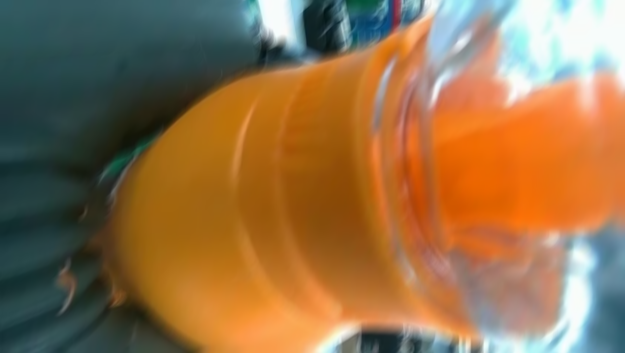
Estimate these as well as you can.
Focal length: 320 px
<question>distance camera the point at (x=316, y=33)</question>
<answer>892 millimeters</answer>
